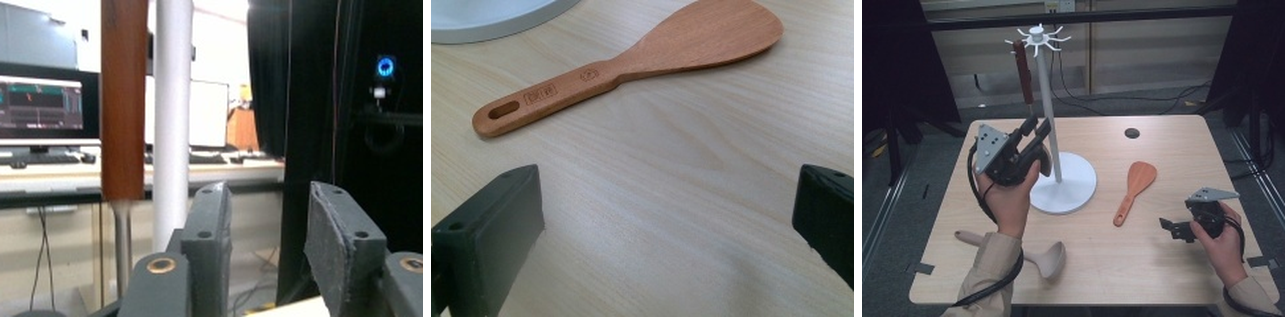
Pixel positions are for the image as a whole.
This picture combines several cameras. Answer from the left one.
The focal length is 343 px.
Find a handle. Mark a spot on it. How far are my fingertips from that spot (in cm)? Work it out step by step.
Where the fingertips would meet: pixel (268, 209), depth ≈ 11.2 cm
Handle: pixel (123, 95), depth ≈ 12.8 cm
Ahead = object depth - fingertip depth = 12.8 - 11.2 = 1.6 cm
Right of the fingertips ≈ -5.3 cm
Down from the fingertips ≈ -4.2 cm
Straight-line distance = √(ahead² + right² + down²) = √(1.6² + (-5.3)² + (-4.2)²) = 6.9 cm
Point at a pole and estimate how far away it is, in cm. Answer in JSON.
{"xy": [172, 119], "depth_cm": 16.4}
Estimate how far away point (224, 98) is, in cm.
174.7
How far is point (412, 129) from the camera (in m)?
1.234
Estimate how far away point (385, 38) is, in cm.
127.7
